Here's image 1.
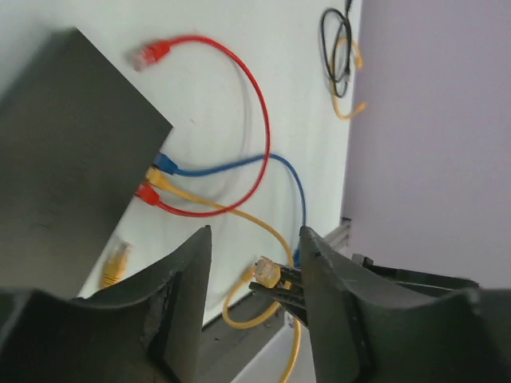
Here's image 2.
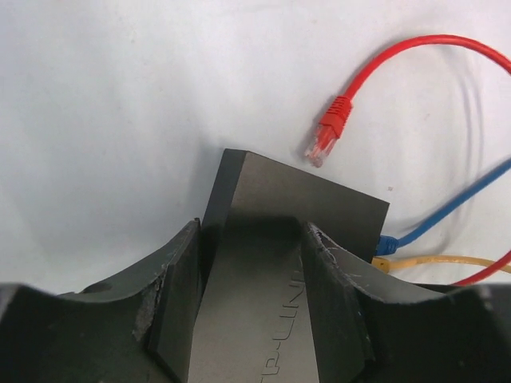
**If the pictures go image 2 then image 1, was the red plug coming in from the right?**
yes

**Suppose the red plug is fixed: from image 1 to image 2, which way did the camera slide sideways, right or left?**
left

